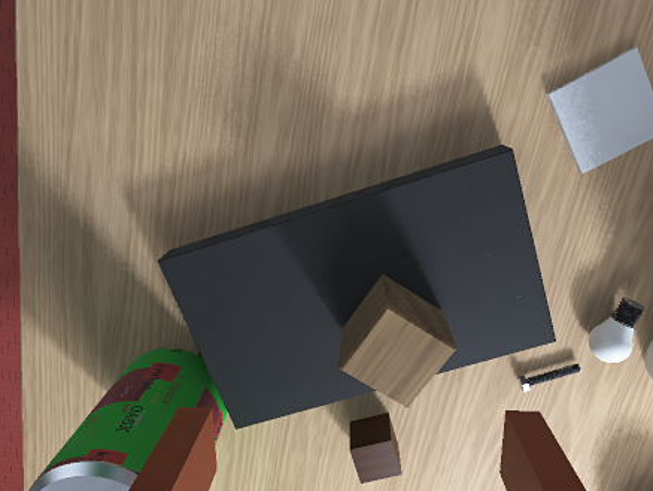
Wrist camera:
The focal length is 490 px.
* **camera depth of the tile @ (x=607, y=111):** 26.5 cm
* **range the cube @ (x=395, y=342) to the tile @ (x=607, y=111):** 17.5 cm
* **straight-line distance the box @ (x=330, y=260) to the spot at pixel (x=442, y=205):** 7.1 cm
